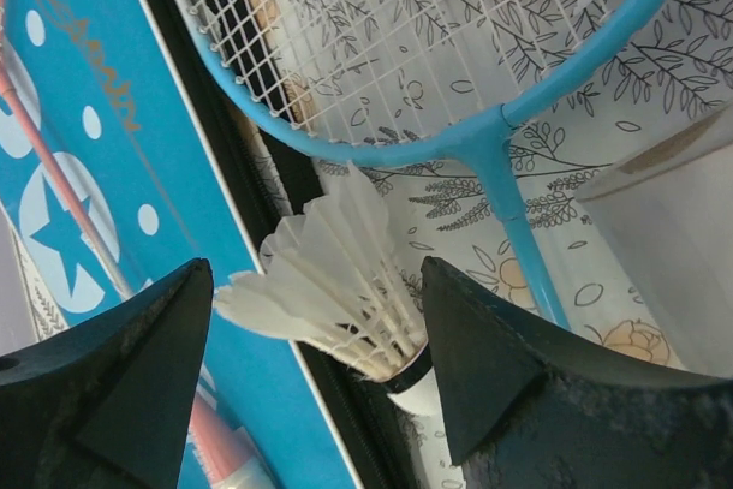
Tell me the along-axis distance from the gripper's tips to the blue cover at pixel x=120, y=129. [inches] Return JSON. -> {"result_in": 4.3}
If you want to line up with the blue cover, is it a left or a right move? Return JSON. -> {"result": "left"}
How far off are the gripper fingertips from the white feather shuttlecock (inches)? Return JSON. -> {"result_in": 0.6}
